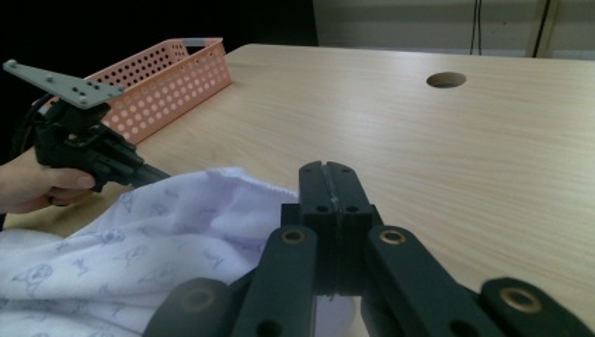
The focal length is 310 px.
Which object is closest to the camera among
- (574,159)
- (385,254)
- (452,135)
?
(385,254)

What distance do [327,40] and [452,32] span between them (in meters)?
0.692

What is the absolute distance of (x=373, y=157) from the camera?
324mm

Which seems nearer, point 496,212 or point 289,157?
point 496,212

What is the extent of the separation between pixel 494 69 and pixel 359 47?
1.395 meters

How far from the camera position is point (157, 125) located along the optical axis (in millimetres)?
507

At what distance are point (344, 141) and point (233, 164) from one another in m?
0.138

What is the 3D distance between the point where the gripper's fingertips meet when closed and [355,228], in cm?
3.5

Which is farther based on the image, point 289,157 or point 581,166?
point 289,157

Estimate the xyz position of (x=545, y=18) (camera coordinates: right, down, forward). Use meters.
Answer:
(0.933, -0.561, 1.139)

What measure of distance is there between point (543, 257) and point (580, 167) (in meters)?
0.104

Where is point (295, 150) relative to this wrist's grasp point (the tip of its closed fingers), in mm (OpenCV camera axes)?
(-11, -27, 258)

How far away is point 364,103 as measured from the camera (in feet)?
1.371

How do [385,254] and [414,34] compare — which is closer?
[385,254]

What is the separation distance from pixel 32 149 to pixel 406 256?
401 mm

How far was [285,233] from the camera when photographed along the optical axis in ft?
0.233

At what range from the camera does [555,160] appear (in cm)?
26.3

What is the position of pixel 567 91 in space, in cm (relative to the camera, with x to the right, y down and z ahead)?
(29.7, -8.3, 33.2)

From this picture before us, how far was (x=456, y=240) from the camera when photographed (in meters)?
0.228

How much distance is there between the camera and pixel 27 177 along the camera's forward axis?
0.310 metres

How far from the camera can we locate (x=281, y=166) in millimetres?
352

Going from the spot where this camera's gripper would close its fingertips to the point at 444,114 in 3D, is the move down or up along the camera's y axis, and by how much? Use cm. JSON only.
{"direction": "up", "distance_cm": 6.9}

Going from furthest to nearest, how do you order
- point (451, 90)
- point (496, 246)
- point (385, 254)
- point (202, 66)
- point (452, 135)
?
point (202, 66)
point (451, 90)
point (452, 135)
point (496, 246)
point (385, 254)

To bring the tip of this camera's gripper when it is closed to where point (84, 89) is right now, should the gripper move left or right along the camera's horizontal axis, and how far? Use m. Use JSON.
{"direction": "left", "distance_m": 0.221}

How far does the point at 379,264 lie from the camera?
6.5cm

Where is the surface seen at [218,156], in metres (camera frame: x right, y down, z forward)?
(-0.103, -0.015, 0.401)

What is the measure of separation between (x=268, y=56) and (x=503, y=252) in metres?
0.594
